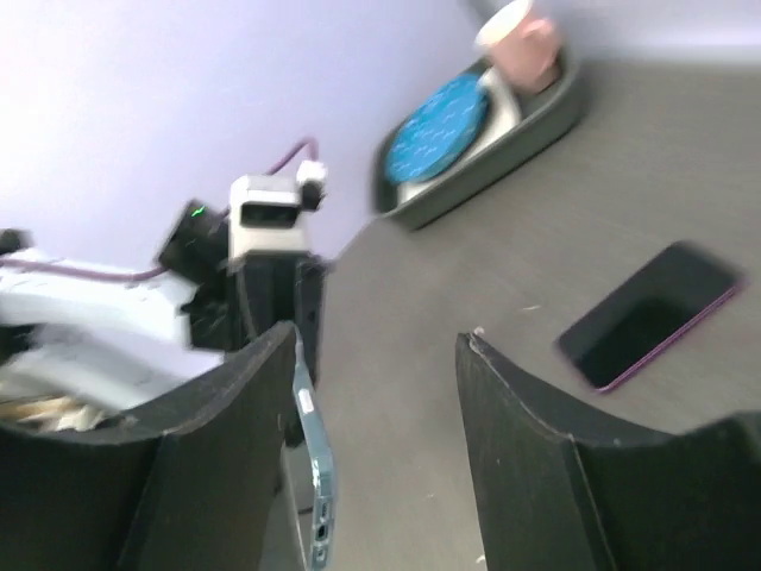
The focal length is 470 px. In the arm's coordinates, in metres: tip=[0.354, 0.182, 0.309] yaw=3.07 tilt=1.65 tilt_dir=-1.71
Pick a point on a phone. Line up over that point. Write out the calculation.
Phone: pixel (685, 282)
Where the gripper would land: (640, 557)
Error right in the picture ~ 0.111 m
Error up in the picture ~ 0.180 m
Picture right, in the arm's axes = (cos(yaw), sin(yaw)) = (cos(3.07), sin(3.07)) = (-0.997, 0.072)
Picture up, in the arm's axes = (-sin(yaw), cos(yaw)) = (-0.072, -0.997)
Move = error right * picture right + error up * picture up = 0.111 * (-0.997, 0.072) + 0.180 * (-0.072, -0.997) = (-0.124, -0.171) m
New position = tip + move = (0.354, 0.182) + (-0.124, -0.171) = (0.230, 0.011) m
Distance to move = sqrt((-0.124)**2 + (-0.171)**2) = 0.211 m
Lined up before the move (within 0.02 m)? 0.211 >= 0.02, so no
